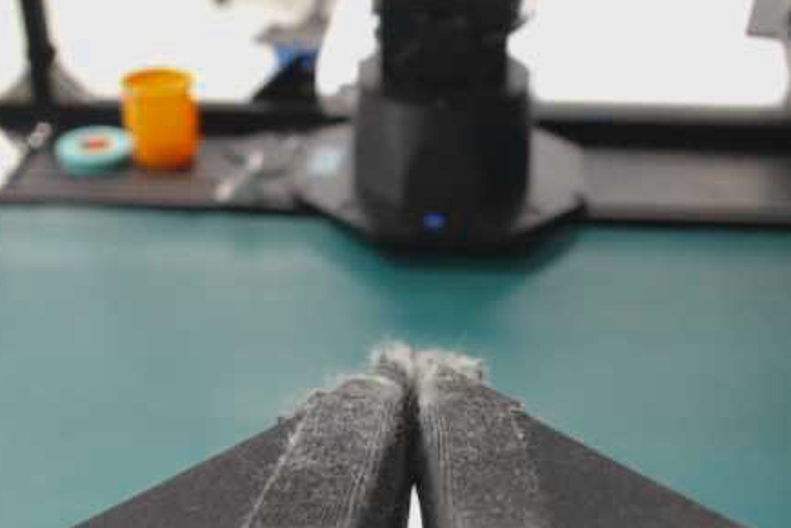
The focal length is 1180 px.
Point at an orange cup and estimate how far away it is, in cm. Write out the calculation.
Position in the image: (160, 119)
Endpoints: (160, 68), (160, 168)
Size in the image = 168 - 68 = 100 px
Real size ≈ 6.9 cm
Depth = focal length * real size / size in the image = 1180 * 6.9 / 100 = 81.4 cm
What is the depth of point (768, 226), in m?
0.800
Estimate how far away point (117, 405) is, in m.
0.611
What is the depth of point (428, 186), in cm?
71.8
